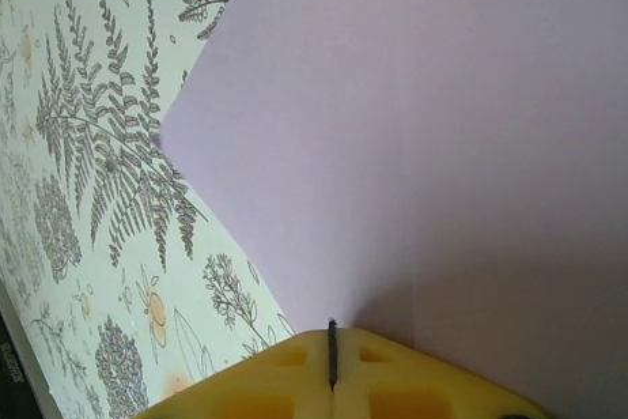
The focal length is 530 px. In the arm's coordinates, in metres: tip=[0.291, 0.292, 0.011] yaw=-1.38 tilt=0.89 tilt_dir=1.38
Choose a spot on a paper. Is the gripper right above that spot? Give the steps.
Paper: at (500, 101)
Where the gripper would land: (356, 346)
Error right in the picture ≈ 0.027 m
Error up in the picture ≈ 0.045 m
Picture right, in the arm's axes = (cos(yaw), sin(yaw)) = (cos(-1.38), sin(-1.38)) = (0.190, -0.982)
Picture up, in the arm's axes = (-sin(yaw), cos(yaw)) = (0.982, 0.190)
Move = error right * picture right + error up * picture up = 0.027 * (0.190, -0.982) + 0.045 * (0.982, 0.190) = (0.049, -0.018) m
New position = tip + move = (0.291, 0.292) + (0.049, -0.018) = (0.340, 0.274) m
Distance to move = sqrt(0.049^2 + (-0.018)^2) = 0.052 m
Lined up (within 0.02 m)? 0.052 >= 0.02, so no
